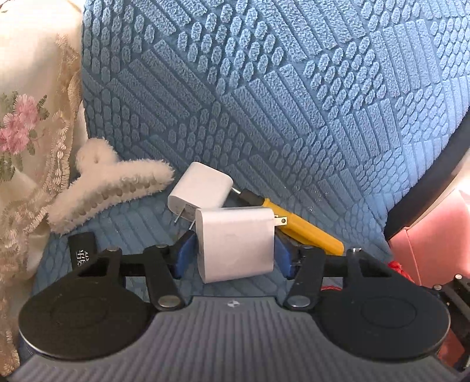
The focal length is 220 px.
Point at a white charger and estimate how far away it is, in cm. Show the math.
Location: (235, 239)
Opposite edges: (240, 207), (243, 277)
Size in pixels = √((243 − 240)² + (277 − 207)²) = 70 px
Physical size ≈ 4.4 cm
Distance from the camera = focal length × physical size / size in pixels = 220 × 4.4 / 70 = 13.8 cm
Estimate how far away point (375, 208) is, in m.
0.204
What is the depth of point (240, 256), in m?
0.127
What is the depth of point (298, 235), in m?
0.187
